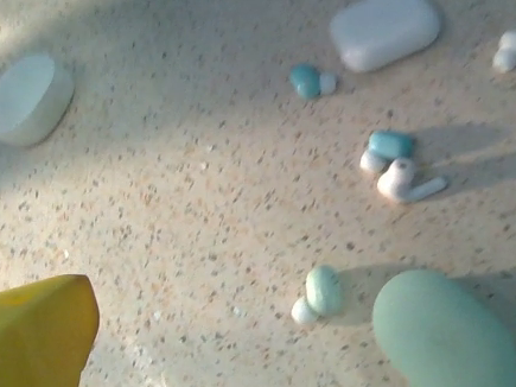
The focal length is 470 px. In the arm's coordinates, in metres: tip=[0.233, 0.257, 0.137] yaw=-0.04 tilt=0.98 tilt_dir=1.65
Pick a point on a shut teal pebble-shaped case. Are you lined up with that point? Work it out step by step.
Shut teal pebble-shaped case: pixel (446, 341)
Going straight down, the gripper lands at: (374, 341)
Error right in the image ≈ 0.028 m
Error up in the image ≈ -0.001 m
Image right, in the arm's axes = (cos(yaw), sin(yaw)) = (cos(-0.04), sin(-0.04)) = (0.999, -0.040)
Image up, in the arm's axes = (-sin(yaw), cos(yaw)) = (0.040, 0.999)
Move = error right * image right + error up * image up = 0.028 * (0.999, -0.040) + (-0.001) * (0.040, 0.999) = (0.028, -0.002) m
Goal = tip + move = (0.233, 0.257) + (0.028, -0.002) = (0.261, 0.255) m
Distance to move = sqrt(0.028^2 + (-0.002)^2) = 0.028 m
Lined up (within 0.02 m)? 0.028 >= 0.02, so no
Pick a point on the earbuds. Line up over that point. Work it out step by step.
Earbuds: pixel (400, 181)
Going straight down, the gripper lands at: (374, 341)
Error right in the image ≈ 0.016 m
Error up in the image ≈ 0.070 m
Image right, in the arm's axes = (cos(yaw), sin(yaw)) = (cos(-0.04), sin(-0.04)) = (0.999, -0.040)
Image up, in the arm's axes = (-sin(yaw), cos(yaw)) = (0.040, 0.999)
Move = error right * image right + error up * image up = 0.016 * (0.999, -0.040) + 0.070 * (0.040, 0.999) = (0.019, 0.069) m
Goal = tip + move = (0.233, 0.257) + (0.019, 0.069) = (0.252, 0.326) m
Distance to move = sqrt(0.019^2 + 0.069^2) = 0.072 m
Lined up before moving (within 0.02 m)? 0.072 >= 0.02, so no
